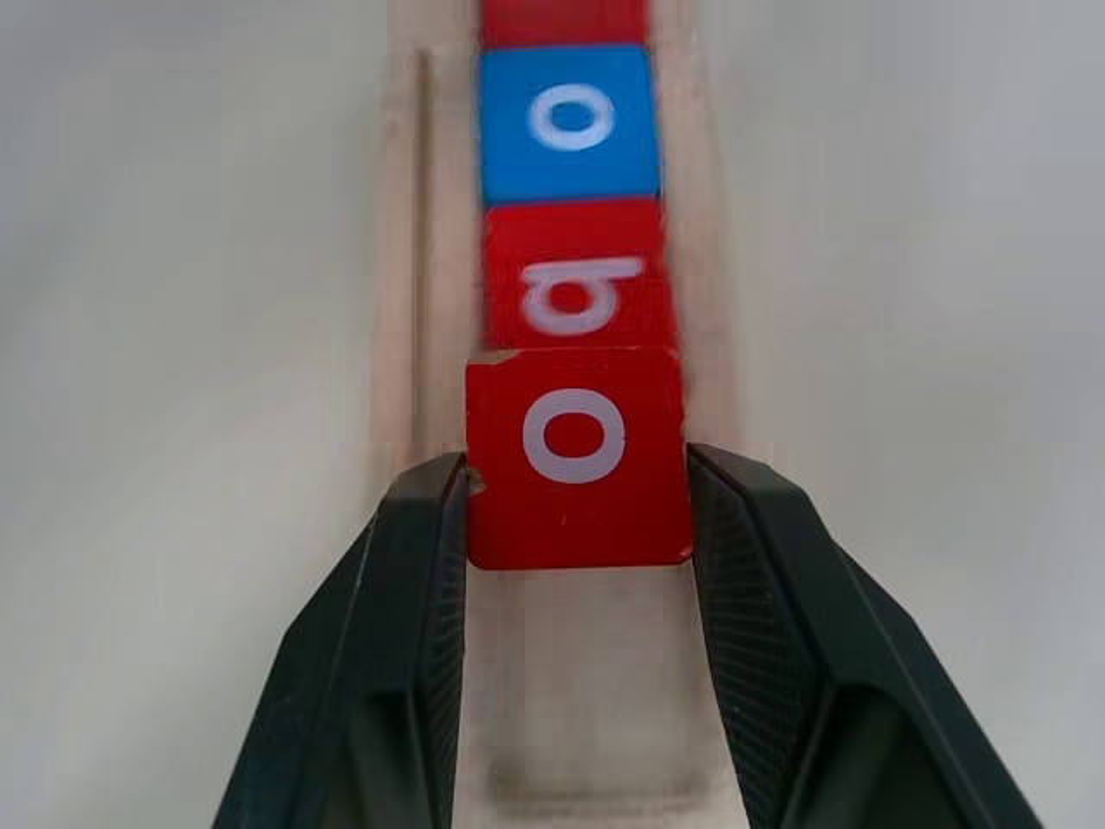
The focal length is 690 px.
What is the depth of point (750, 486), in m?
0.076
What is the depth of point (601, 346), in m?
0.100
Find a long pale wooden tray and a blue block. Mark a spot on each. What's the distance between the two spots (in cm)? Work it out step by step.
Long pale wooden tray: at (593, 726), depth: about 9.8 cm
Blue block: at (565, 111), depth: about 11.1 cm
Difference across the image: about 9.4 cm
Depth difference = 11.1 - 9.8 = 1.3 cm
Distance = sqrt(difference across the image^2 + depth difference^2) = sqrt(9.4^2 + 1.3^2) = 9.5 cm
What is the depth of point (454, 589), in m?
0.078
